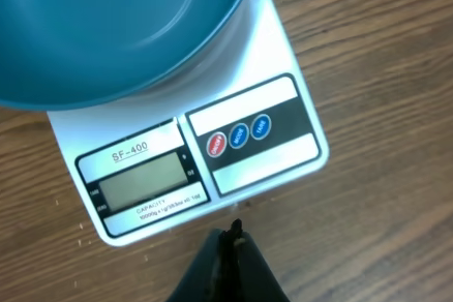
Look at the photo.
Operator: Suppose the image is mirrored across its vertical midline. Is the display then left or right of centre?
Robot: right
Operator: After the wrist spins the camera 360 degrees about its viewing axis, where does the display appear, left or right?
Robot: left
